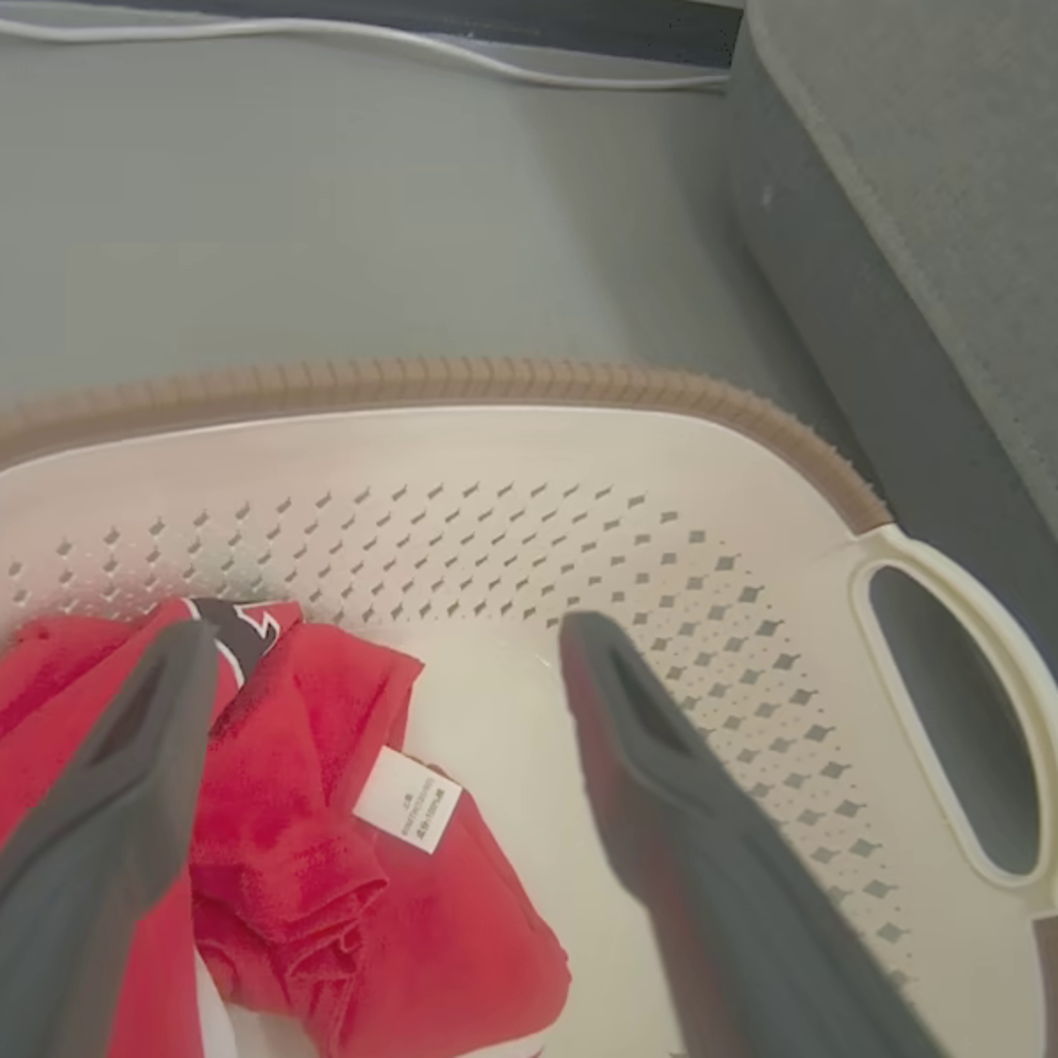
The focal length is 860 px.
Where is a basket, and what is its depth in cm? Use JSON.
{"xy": [454, 500], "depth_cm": 28.4}
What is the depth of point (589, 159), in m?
0.555
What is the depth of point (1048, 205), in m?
0.319
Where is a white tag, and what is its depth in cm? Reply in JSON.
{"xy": [408, 801], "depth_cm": 26.2}
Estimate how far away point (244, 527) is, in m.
0.264
